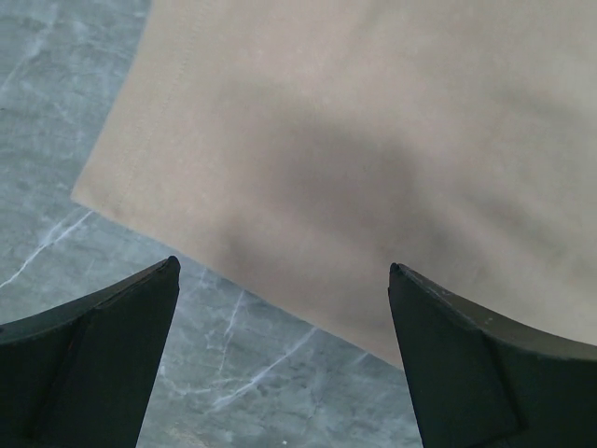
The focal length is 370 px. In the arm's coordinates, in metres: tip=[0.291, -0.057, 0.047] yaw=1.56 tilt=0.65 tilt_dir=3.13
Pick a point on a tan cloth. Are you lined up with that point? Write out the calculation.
Tan cloth: pixel (305, 145)
Spot straight below the gripper: (286, 243)
Gap right in the picture ≈ 0.008 m
Gap up in the picture ≈ 0.050 m
Picture right, in the arm's axes = (cos(yaw), sin(yaw)) = (cos(1.56), sin(1.56)) = (0.011, 1.000)
Picture up, in the arm's axes = (-sin(yaw), cos(yaw)) = (-1.000, 0.011)
Move = gap right × picture right + gap up × picture up = 0.008 × (0.011, 1.000) + 0.050 × (-1.000, 0.011) = (-0.050, 0.009) m
Target = tip + move = (0.291, -0.057) + (-0.050, 0.009) = (0.241, -0.048) m
Distance to move = √((-0.050)² + 0.009²) = 0.051 m
Lined up (within 0.02 m)? 0.051 ≥ 0.02, so no
